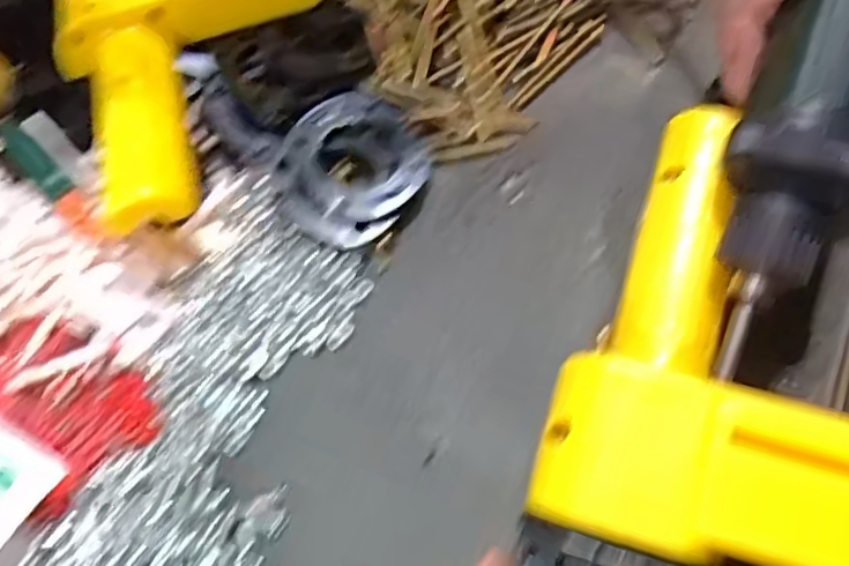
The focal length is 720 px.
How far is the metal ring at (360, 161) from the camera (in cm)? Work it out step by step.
Edges: (399, 111), (294, 224)
Actual span: about 6.4 cm
Apparent span = sqrt((399 - 294)^2 + (224 - 111)^2) = 154 px
Depth = focal length * actual span / apparent span = 720 * 6.4 / 154 = 29.9 cm
